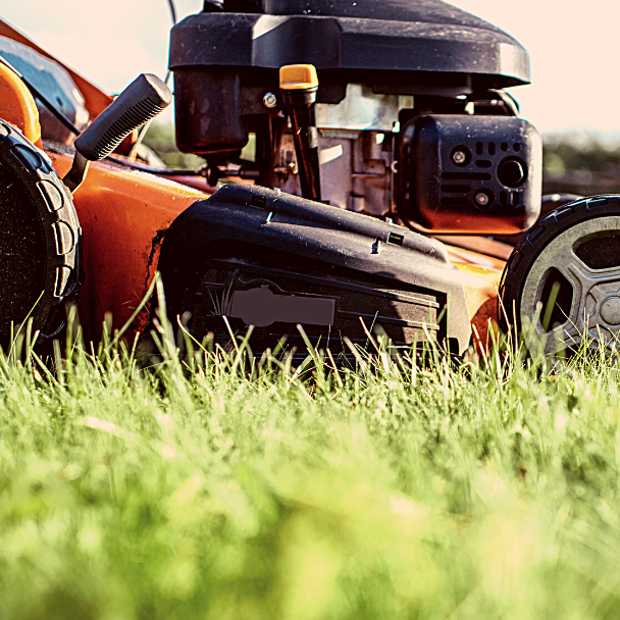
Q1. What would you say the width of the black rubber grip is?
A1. 0.03 m

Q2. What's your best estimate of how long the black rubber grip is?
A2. 0.09 m

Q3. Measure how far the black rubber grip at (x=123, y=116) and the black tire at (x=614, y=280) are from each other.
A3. 0.46 m

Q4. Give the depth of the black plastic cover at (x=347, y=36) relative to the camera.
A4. 1.26 m

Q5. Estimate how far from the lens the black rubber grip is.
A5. 1.15 m

